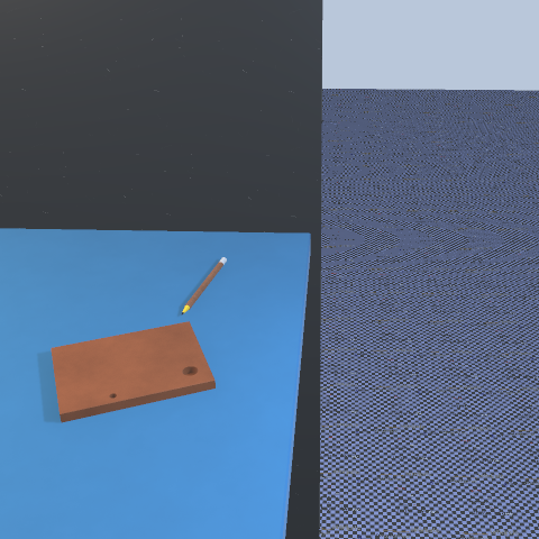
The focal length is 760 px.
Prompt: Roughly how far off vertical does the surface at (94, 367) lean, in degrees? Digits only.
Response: 90

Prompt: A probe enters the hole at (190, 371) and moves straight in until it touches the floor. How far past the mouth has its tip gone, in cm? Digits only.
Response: 0.9

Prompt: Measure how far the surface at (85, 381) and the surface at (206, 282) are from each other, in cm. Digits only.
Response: 22.4

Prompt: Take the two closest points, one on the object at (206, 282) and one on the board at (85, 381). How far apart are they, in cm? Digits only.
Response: 2.6

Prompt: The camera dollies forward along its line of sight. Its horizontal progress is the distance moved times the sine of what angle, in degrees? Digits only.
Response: 61

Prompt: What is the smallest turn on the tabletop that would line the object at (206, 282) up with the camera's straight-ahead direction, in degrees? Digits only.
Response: 18

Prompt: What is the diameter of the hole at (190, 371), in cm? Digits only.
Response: 1.6

